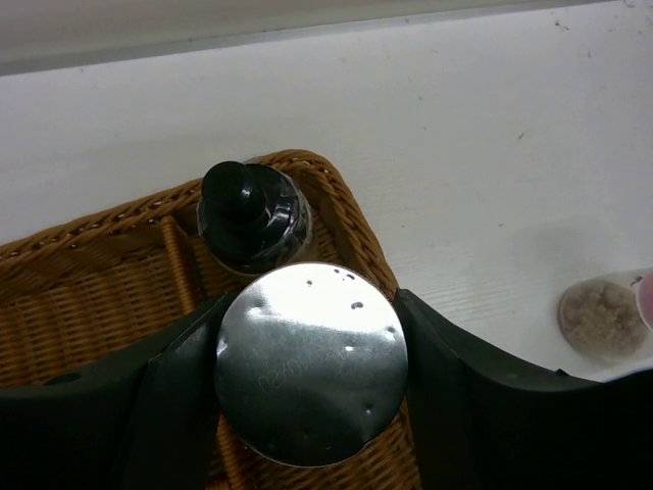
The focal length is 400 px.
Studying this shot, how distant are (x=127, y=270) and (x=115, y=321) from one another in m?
0.04

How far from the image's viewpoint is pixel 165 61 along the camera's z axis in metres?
0.38

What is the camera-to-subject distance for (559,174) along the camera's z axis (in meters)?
0.35

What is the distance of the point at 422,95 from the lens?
0.37m

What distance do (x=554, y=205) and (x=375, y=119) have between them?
0.17m

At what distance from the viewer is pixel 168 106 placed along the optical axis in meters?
0.37

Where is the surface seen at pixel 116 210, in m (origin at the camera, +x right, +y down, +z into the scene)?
(-0.143, -0.026, 0.269)

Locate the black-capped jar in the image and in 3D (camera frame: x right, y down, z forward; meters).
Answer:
(250, 214), at (-0.037, -0.016, 0.193)

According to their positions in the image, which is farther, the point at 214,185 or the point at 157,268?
the point at 157,268

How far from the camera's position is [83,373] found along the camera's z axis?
7.9 cm

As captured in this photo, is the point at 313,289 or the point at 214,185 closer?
the point at 313,289

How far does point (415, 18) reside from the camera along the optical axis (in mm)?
405

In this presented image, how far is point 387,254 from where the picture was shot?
0.33m

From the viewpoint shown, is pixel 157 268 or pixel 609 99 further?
pixel 609 99

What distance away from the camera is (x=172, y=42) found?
0.40 metres

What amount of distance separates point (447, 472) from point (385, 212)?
0.26 meters

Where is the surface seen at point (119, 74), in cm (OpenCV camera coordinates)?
(-19.8, -16.6, 37.8)

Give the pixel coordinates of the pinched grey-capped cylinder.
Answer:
(311,361)

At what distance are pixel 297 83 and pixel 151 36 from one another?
157 mm
